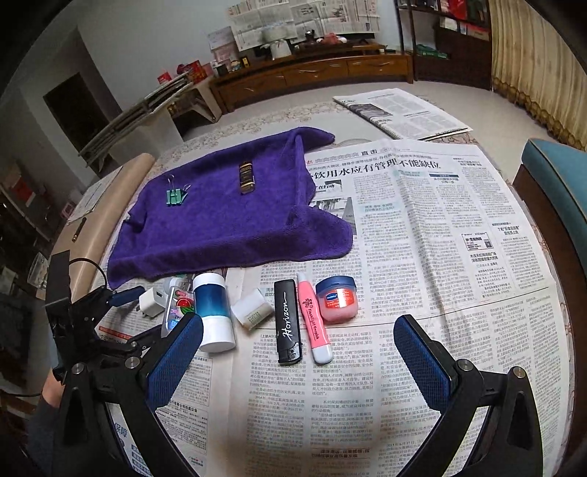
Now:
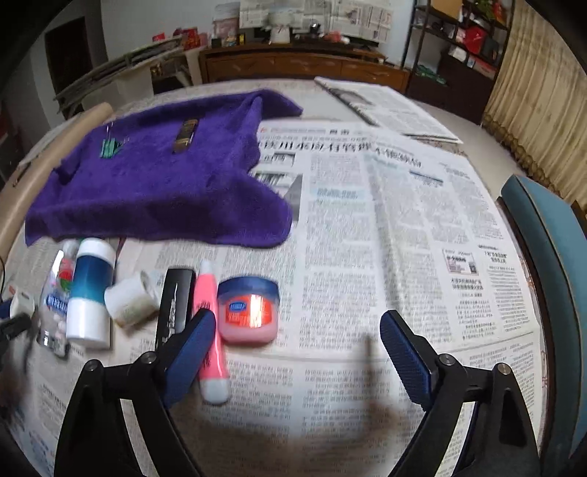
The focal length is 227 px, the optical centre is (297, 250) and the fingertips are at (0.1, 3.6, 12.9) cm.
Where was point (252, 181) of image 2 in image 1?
[321, 212]
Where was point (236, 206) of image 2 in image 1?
[314, 233]
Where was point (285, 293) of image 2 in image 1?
[358, 284]
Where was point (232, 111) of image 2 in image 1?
[278, 151]
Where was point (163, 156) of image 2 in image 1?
[233, 198]
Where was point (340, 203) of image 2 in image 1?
[383, 214]
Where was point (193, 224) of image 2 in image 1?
[283, 250]
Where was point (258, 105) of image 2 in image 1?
[300, 143]
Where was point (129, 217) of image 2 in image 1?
[231, 252]
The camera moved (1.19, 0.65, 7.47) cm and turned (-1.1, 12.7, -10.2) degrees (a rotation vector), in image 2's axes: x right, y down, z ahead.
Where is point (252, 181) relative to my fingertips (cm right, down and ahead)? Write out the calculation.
Match in image 1: (321, 212)
Lens distortion: too large to triangulate
Depth ~ 14.9 cm
Right of the camera ~ -3.1 cm
Down from the camera ~ -4.8 cm
Offset = (right, down, depth) - fingertips = (-3.1, -4.8, 14.9) - (0.1, 3.6, 12.9) = (-3.2, -8.4, 2.0) cm
Is that point where the fingertips would close? no
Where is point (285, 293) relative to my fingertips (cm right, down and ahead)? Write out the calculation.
Match in image 1: (358, 284)
Lens distortion: too large to triangulate
Depth ~ 14.0 cm
Right of the camera = (x - centre x) * depth / focal length = (285 - 297) * 14.0 / 227 = -0.7 cm
Down from the camera = (y - centre y) * depth / focal length = (293 - 250) * 14.0 / 227 = 2.7 cm
Offset = (right, down, depth) - fingertips = (-0.7, 2.7, 14.0) - (0.1, 3.6, 12.9) = (-0.8, -0.9, 1.1) cm
Is that point where the fingertips would close? maybe
